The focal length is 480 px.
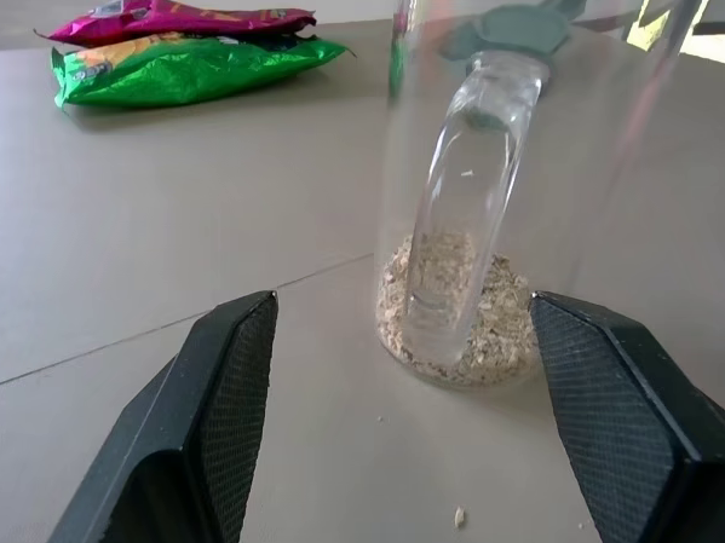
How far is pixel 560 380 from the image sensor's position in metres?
0.087

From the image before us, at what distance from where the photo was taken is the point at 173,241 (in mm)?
198

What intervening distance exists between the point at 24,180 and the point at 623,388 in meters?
0.262

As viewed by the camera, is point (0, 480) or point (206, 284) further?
point (206, 284)

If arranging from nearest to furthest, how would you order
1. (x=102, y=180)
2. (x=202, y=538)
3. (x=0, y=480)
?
(x=202, y=538)
(x=0, y=480)
(x=102, y=180)

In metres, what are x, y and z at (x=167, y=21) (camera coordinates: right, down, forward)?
(-0.137, -0.176, 0.330)

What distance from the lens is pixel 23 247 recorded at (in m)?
0.187

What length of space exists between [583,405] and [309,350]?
95 mm

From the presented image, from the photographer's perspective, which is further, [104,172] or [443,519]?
[104,172]

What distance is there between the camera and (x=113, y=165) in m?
0.244

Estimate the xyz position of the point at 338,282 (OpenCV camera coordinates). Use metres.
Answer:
(-0.009, 0.004, 0.185)

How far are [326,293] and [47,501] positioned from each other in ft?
0.338

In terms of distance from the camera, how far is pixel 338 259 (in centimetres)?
19.6

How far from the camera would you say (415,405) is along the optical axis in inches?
5.63

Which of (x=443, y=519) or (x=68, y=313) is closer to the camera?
(x=443, y=519)

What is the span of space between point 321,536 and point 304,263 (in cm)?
10.7

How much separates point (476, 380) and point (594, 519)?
76 millimetres

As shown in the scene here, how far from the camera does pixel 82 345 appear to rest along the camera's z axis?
151 mm

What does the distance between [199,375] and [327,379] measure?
0.084 m

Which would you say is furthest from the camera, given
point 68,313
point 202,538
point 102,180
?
point 102,180

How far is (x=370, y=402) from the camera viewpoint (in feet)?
0.468

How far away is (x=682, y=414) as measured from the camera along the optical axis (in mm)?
61

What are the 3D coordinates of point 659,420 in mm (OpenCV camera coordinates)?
(38, 19, 61)
